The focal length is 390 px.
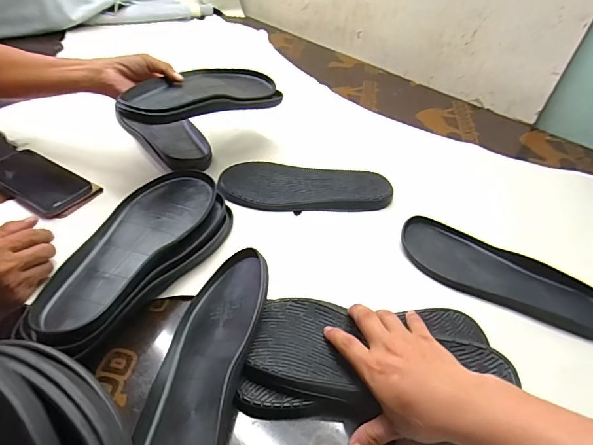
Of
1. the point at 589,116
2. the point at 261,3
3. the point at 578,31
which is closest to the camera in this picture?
the point at 578,31

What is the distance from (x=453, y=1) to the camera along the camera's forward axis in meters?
0.885

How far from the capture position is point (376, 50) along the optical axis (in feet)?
3.506

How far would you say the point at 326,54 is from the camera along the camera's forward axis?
1133mm

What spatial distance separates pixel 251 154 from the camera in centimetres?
70.4

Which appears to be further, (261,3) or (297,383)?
(261,3)

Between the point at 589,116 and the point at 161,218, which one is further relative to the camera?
the point at 589,116

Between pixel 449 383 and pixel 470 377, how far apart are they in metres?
0.018

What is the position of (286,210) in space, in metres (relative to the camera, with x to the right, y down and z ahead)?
(-0.016, -0.019, 0.618)

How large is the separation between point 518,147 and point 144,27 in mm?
1087

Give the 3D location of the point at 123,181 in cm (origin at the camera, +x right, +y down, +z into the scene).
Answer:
(-29.2, -6.9, 65.8)

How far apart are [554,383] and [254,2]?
4.245ft

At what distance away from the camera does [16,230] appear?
474 millimetres

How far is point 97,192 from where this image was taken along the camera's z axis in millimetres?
606

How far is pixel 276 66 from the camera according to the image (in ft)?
3.284

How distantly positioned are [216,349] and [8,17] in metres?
1.053

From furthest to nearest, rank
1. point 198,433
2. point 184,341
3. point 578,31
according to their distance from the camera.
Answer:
point 578,31
point 184,341
point 198,433

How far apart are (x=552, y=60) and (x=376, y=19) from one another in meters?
0.438

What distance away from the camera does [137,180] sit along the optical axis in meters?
0.666

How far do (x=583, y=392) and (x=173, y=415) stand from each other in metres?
0.464

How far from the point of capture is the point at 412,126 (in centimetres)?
86.2

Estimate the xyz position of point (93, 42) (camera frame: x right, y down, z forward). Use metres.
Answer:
(-0.551, -0.490, 1.061)

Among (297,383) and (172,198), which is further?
(172,198)
